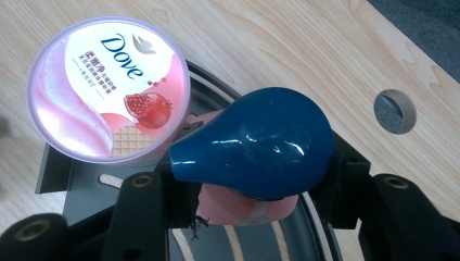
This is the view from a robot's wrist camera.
Using a heat-style depth colormap where near is light and far is dark, would the pink Dove ice-cream cup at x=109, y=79 or the glossy dark blue pear-shaped bulb be the darker patch? Pick the glossy dark blue pear-shaped bulb or the pink Dove ice-cream cup.
(A) the glossy dark blue pear-shaped bulb
(B) the pink Dove ice-cream cup
(B) the pink Dove ice-cream cup
Held up at the same distance, which would hide a larger area of the wall behind it, the glossy dark blue pear-shaped bulb or the pink Dove ice-cream cup?
(A) the pink Dove ice-cream cup
(B) the glossy dark blue pear-shaped bulb
(A) the pink Dove ice-cream cup
If paper is unrolled rightward across the image from beyond both, which of the pink Dove ice-cream cup or the glossy dark blue pear-shaped bulb vanishes under it second?
(A) the pink Dove ice-cream cup
(B) the glossy dark blue pear-shaped bulb
(B) the glossy dark blue pear-shaped bulb
Which would take fewer copies to span the length of a table: the glossy dark blue pear-shaped bulb or the pink Dove ice-cream cup?
(A) the pink Dove ice-cream cup
(B) the glossy dark blue pear-shaped bulb
(A) the pink Dove ice-cream cup
If the pink Dove ice-cream cup and the glossy dark blue pear-shaped bulb were packed into a tray keeping their left-to-right order from the photo, which end would the glossy dark blue pear-shaped bulb go in, right or left?
(A) left
(B) right
(B) right
Tearing strips off a print of this image starting at its bottom, which of the pink Dove ice-cream cup or the glossy dark blue pear-shaped bulb is torn away first?
(A) the glossy dark blue pear-shaped bulb
(B) the pink Dove ice-cream cup
(A) the glossy dark blue pear-shaped bulb
